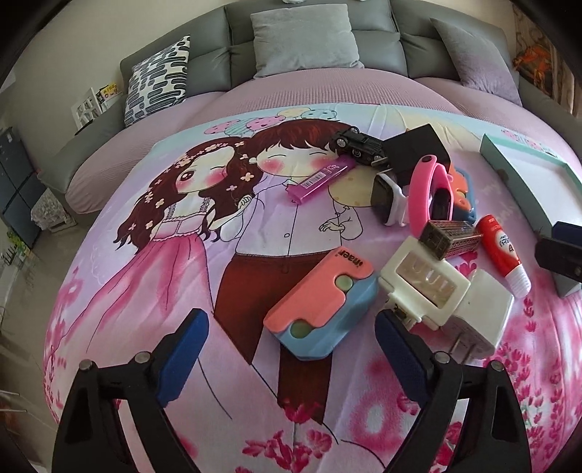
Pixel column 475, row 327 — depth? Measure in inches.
3.4 in
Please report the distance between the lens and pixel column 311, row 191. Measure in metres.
0.196 m
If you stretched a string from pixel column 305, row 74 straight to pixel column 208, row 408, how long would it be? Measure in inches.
31.4 in
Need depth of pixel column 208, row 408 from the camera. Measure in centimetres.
10.3 cm
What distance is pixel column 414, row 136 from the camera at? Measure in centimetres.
14.7 cm
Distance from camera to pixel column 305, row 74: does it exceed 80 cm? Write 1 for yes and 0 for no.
0
